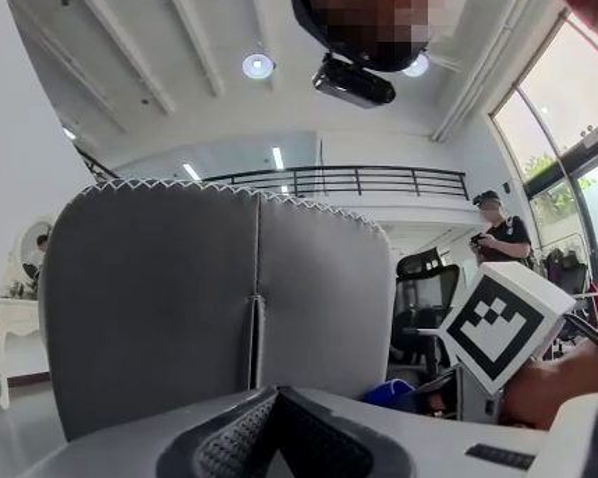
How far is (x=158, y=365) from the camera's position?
0.109 m

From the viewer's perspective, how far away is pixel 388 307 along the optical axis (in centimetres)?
20.1

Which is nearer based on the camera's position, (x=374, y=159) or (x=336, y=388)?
(x=336, y=388)

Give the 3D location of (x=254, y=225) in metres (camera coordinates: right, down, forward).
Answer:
(-0.031, -0.010, 0.148)

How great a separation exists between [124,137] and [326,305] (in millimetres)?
8158

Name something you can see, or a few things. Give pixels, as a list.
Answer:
- white dresser (17, 328)

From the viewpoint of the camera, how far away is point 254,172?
4686mm

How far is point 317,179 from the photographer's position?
15.450 feet

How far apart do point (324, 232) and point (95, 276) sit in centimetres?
17.1

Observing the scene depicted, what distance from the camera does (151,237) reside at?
119 millimetres

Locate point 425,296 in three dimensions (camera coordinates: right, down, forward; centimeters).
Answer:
(82.8, 33.9, 123.5)

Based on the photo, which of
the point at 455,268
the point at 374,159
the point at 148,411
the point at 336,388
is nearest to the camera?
the point at 148,411

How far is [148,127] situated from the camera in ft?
17.164

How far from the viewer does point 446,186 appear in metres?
4.544

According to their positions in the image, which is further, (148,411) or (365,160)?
(365,160)

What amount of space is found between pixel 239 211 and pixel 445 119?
251.07 inches

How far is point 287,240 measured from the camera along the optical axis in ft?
0.517

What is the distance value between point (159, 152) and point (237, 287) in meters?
6.885
